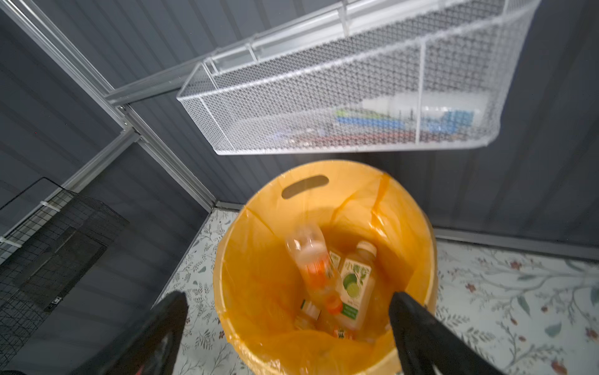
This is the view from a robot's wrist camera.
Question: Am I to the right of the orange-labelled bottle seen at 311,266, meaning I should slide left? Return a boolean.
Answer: false

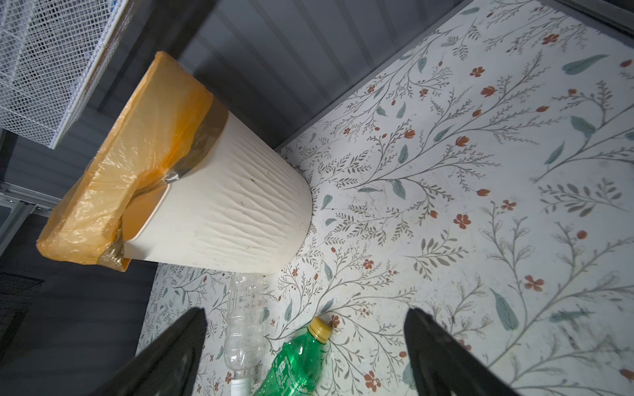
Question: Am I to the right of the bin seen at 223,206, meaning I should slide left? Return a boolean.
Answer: true

